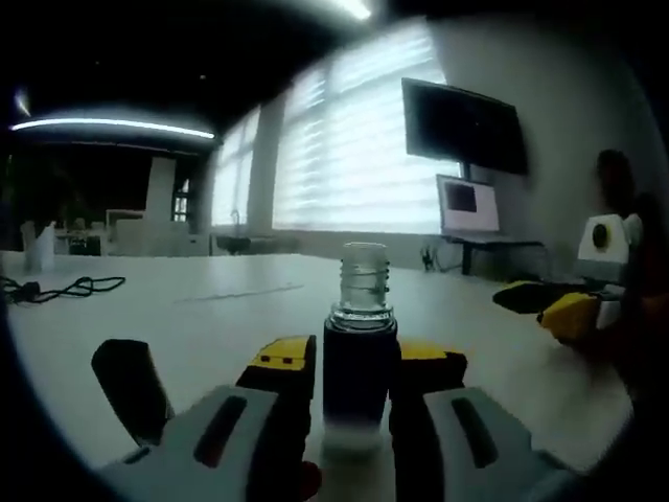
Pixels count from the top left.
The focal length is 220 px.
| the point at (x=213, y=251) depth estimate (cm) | 225.0 |
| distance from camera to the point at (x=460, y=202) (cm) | 81.7 |
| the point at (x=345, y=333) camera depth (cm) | 7.8 |
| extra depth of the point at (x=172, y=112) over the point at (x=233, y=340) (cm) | 204.2 |
